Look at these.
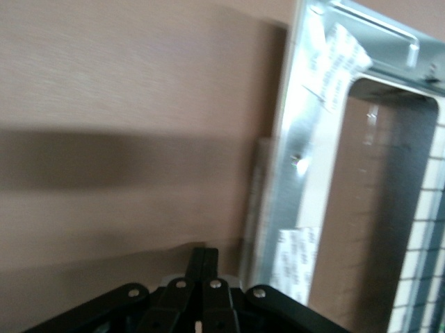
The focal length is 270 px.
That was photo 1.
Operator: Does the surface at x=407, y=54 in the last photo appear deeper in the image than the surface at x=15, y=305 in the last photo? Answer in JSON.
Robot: {"answer": true}
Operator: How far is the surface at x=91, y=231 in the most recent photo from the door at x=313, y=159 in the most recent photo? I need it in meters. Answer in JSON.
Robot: {"answer_m": 0.127}
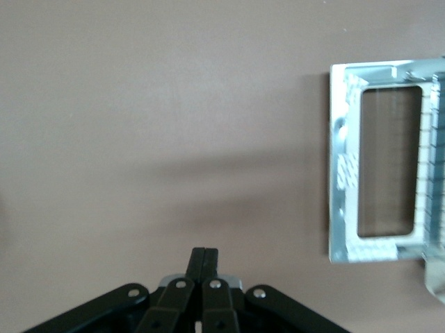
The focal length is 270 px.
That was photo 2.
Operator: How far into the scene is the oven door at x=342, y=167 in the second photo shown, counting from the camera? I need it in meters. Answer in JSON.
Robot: {"answer_m": 0.386}
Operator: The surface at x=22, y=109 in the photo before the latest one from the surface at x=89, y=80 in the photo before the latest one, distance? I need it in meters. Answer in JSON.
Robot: {"answer_m": 0.032}
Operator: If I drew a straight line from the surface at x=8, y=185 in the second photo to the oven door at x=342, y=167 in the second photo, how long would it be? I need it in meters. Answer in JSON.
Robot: {"answer_m": 0.500}
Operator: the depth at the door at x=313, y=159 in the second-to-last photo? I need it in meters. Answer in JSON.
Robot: {"answer_m": 0.151}
